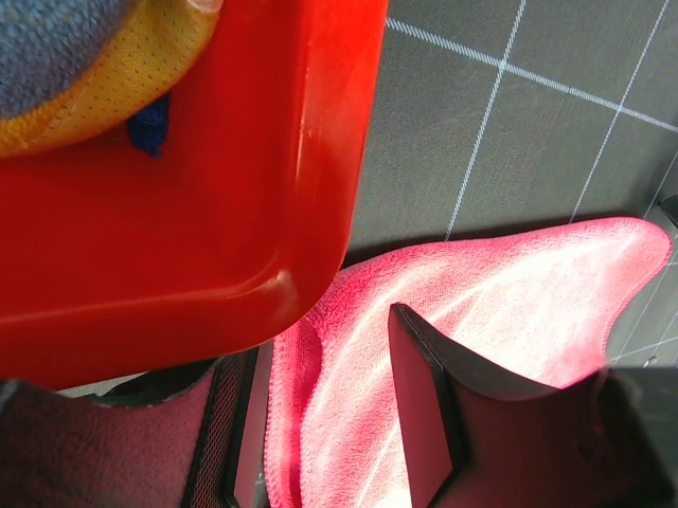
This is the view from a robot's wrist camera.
camera to the surface at [619, 308] distance pls
In mm, please. A rough figure will do. Just the number.

344

camera to the surface at [657, 313] distance pls
In mm, please. A rough figure will do. Just the number.

436

camera to the surface at [299, 337] distance pls
In mm, please. A rough figure will do. Just the number.

176

